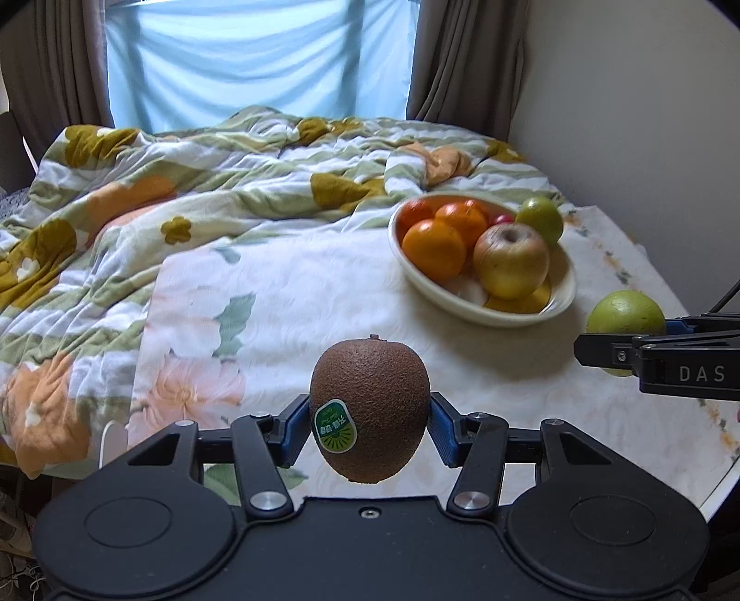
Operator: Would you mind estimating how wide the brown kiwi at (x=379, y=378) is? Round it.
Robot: roughly 0.04 m
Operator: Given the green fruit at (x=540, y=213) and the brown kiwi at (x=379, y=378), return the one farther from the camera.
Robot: The green fruit, by depth.
